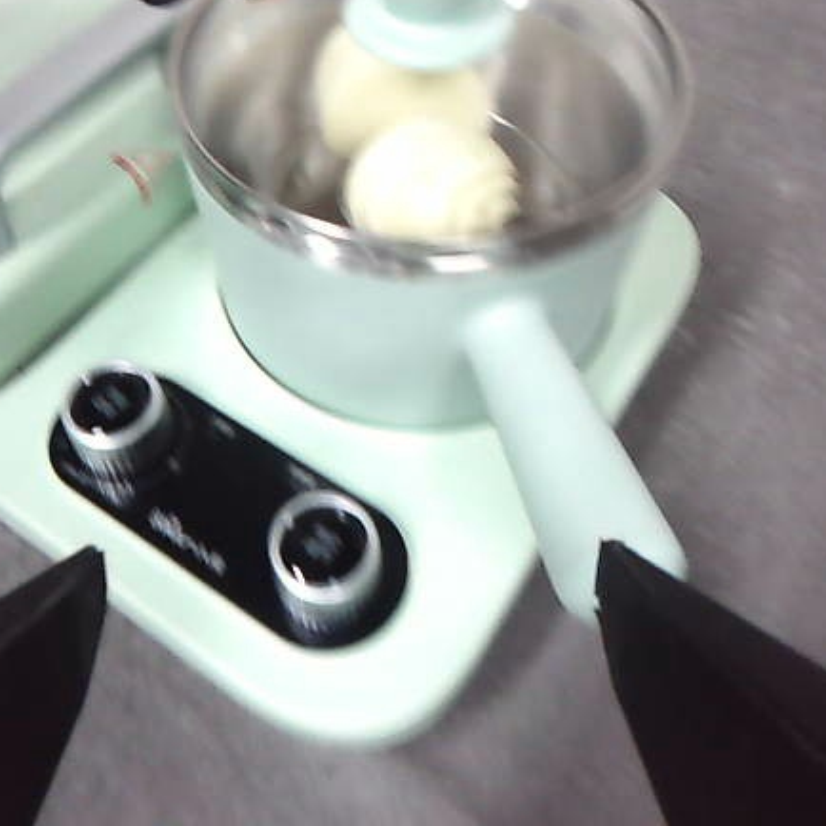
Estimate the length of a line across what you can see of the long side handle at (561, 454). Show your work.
True span: about 2.7 cm
Edge pixels: (516, 477), (611, 429)
Span in the image = sqrt((611 - 516)^2 + (477 - 429)^2) = 106 px
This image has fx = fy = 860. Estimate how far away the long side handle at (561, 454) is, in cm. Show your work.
Distance = focal length * true span / span in the image = 860 * 2.7 / 106 = 21.9 cm
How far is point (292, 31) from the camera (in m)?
0.308
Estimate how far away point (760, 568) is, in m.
0.324
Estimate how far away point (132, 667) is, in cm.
30.5
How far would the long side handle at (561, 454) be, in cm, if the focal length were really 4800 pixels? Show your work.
Distance = focal length * true span / span in the image = 4800 * 2.7 / 106 = 122.3 cm
